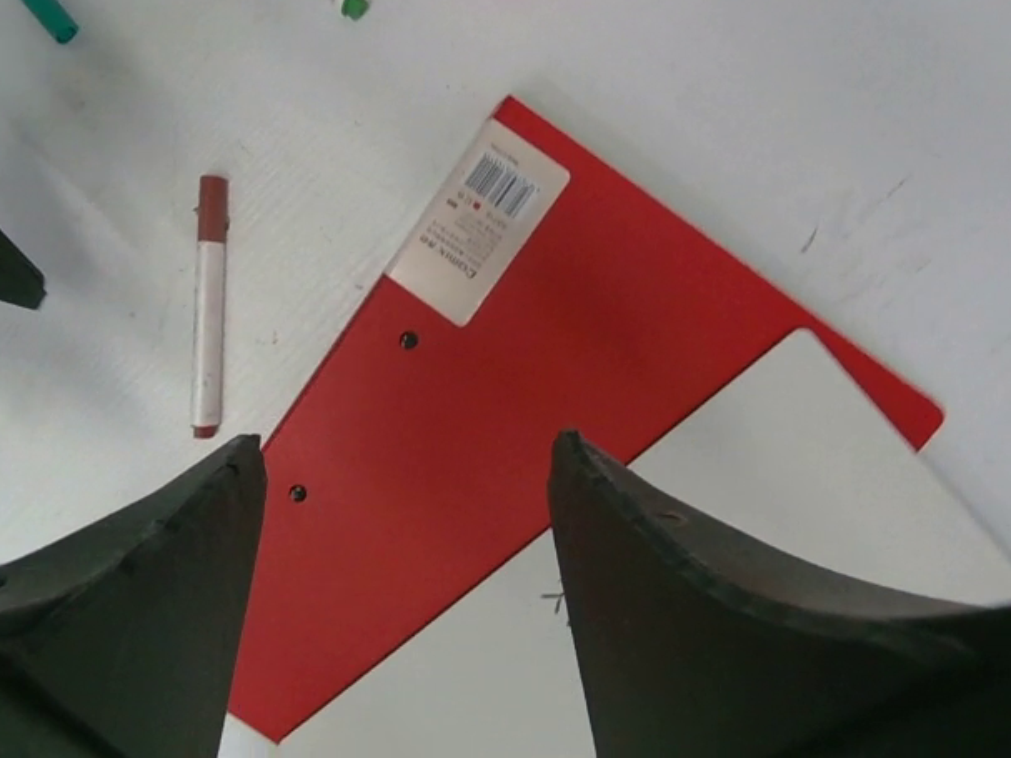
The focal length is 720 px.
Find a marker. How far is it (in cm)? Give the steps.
Pixel: (212, 215)
Endpoints: (206, 437), (214, 175)
Size in pixels = √((214 − 206)² + (437 − 175)²) = 262 px
True size ≈ 12.3 cm
Distance = focal length × true size ÷ size in pixels = 720 × 12.3 ÷ 262 = 33.8 cm
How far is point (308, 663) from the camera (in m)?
0.335
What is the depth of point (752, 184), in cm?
31.5
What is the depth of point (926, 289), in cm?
31.0
